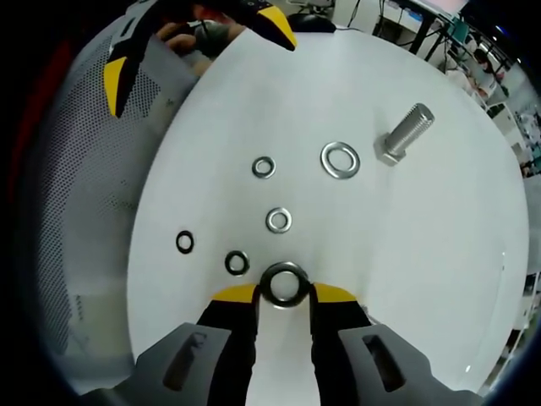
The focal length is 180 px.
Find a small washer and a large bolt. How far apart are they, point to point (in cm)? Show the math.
Small washer: pixel (279, 230), depth ≈ 13.3 cm
Large bolt: pixel (391, 145), depth ≈ 12.7 cm
Gap in the image plane ≈ 12.1 cm
Depth gap = 13.3 - 12.7 = 0.6 cm
Distance = √(gap in the image plane² + depth gap²) = √(12.1² + 0.6²) = 12.1 cm
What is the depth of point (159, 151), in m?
0.153
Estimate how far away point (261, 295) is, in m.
0.121
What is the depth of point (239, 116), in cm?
15.9
